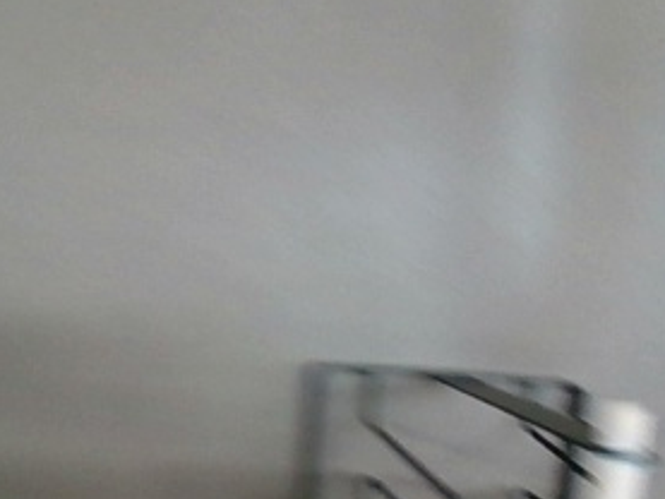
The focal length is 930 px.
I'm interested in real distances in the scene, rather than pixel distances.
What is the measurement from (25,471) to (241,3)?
22.9 cm

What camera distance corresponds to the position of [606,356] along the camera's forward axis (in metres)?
0.45

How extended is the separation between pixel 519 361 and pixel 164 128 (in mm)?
197

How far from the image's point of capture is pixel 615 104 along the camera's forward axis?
0.45m

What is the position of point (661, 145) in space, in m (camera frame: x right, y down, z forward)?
(0.157, -0.049, 0.458)

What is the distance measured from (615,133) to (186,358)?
9.01 inches

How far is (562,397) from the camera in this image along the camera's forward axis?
0.45 m

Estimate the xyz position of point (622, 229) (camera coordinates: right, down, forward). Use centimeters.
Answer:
(13.9, -0.9, 45.4)

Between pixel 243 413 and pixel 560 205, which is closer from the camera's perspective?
pixel 243 413

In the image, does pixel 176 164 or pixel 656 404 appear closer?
pixel 176 164

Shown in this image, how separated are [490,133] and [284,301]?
0.406ft

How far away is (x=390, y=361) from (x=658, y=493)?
15.4 centimetres

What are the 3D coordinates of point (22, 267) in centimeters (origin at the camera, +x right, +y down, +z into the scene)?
(-13.6, 0.8, 40.5)

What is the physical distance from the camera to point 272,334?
1.392 ft

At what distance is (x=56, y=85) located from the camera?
0.41 m

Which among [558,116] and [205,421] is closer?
[205,421]

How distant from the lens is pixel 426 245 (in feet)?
1.43

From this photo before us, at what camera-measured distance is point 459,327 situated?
439 mm

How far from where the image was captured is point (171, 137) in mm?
417

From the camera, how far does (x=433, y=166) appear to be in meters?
0.44

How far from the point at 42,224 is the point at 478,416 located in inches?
8.64
